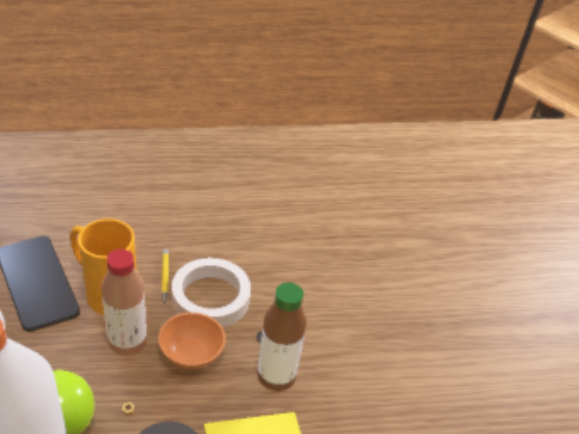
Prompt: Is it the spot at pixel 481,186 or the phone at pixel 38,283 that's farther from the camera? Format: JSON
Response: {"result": "spot at pixel 481,186"}

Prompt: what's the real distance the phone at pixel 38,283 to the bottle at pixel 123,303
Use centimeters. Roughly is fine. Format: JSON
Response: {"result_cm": 19}

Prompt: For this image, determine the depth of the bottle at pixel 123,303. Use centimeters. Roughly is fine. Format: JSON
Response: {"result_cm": 85}

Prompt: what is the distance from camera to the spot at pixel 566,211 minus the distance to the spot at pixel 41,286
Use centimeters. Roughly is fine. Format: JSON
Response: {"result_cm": 23}

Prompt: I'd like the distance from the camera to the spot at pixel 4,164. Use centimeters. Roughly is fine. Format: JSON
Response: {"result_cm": 115}

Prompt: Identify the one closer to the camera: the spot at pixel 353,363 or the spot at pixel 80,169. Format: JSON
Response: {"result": "spot at pixel 353,363"}

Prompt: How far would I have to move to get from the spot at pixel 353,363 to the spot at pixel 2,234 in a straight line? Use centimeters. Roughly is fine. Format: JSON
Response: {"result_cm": 52}

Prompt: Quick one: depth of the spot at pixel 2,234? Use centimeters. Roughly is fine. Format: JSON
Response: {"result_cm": 104}

